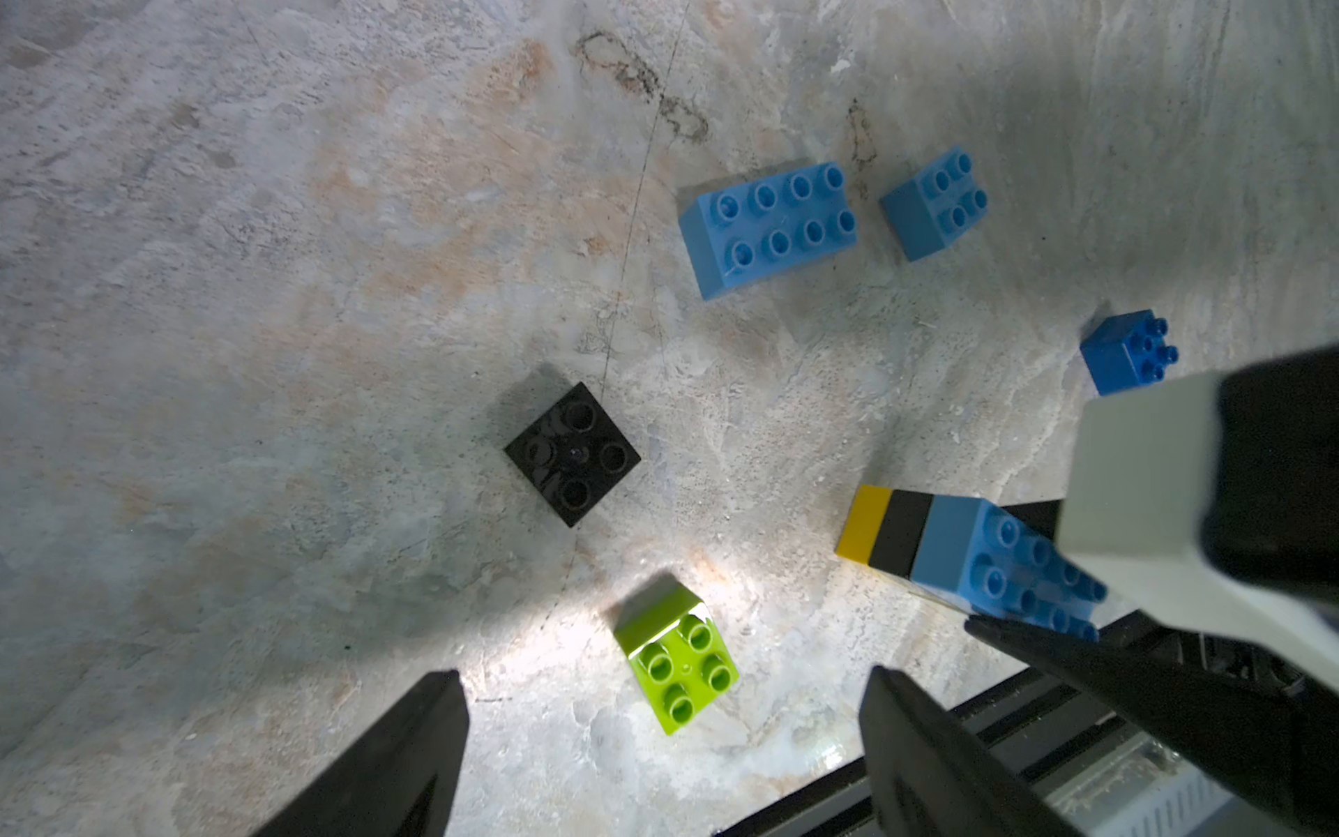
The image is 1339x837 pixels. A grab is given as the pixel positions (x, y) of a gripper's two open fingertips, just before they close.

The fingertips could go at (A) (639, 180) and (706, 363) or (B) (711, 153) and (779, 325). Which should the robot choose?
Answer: B

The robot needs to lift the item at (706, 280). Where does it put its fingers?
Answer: [[740, 165], [785, 304]]

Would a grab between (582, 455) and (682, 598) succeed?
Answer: No

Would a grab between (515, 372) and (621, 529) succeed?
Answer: Yes

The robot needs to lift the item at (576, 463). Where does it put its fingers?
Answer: [[506, 510], [628, 400]]

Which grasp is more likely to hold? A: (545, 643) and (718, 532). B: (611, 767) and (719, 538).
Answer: B

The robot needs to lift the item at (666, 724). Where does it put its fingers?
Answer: [[608, 700], [729, 605]]

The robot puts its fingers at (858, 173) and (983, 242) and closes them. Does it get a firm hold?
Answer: Yes

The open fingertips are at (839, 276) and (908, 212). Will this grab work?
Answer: No

